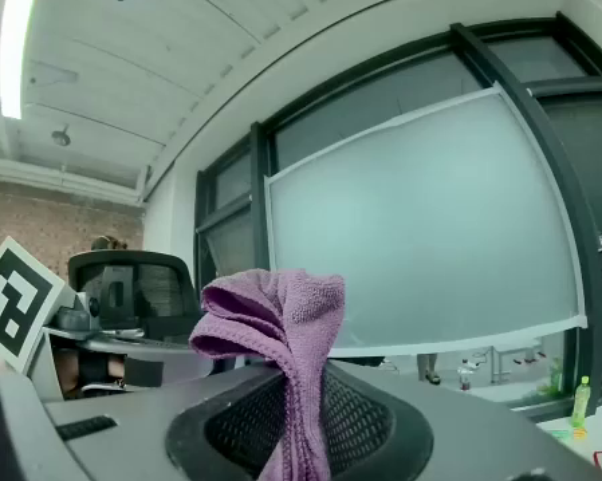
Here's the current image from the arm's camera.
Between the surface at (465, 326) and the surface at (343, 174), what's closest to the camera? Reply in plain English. The surface at (465, 326) is in front.
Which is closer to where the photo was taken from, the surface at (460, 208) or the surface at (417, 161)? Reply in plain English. Closer: the surface at (460, 208)
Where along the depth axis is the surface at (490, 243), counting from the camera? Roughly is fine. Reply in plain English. The depth is 70 centimeters.
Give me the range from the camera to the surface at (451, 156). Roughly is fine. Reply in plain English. 85 centimeters from the camera.
